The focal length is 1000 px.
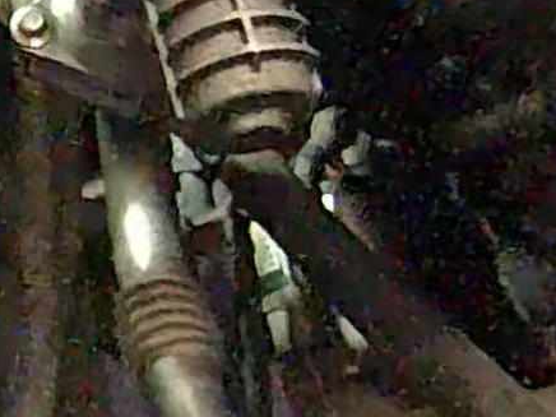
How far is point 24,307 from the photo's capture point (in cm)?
41.9

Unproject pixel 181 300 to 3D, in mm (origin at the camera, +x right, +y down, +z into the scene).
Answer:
(-39, 37, 404)

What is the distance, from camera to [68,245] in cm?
42.6

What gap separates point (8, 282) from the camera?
16.40 inches

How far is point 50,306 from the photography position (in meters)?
0.423

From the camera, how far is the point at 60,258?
425 mm

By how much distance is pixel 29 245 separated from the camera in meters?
0.421

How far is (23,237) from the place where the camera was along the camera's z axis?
1.379 feet

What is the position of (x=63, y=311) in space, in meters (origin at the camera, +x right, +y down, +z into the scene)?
(-0.093, 0.045, 0.424)

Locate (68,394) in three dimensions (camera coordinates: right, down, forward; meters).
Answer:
(-0.091, 0.081, 0.424)

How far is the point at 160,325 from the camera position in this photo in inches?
15.48

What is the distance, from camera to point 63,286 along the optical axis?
0.425 metres
